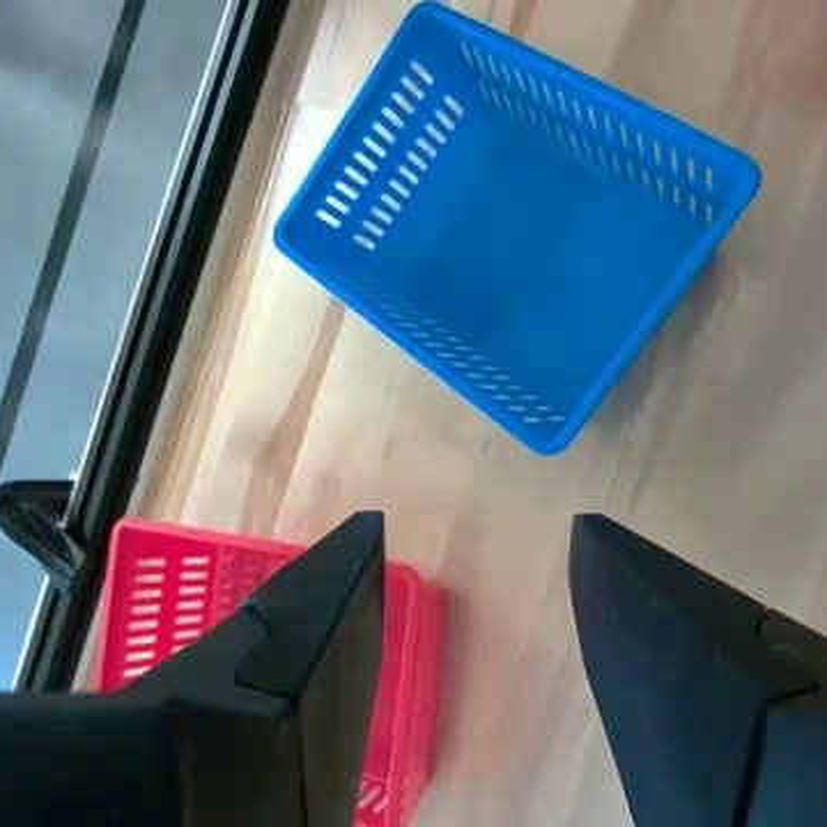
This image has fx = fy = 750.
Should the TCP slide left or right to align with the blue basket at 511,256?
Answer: Right
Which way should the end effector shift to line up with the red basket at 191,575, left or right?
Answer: Left
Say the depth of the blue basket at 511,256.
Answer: About 31.9 centimetres
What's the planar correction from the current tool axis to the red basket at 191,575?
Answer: Left: 12.1 centimetres and down: 13.5 centimetres
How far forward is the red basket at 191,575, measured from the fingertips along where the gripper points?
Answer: About 21.1 centimetres
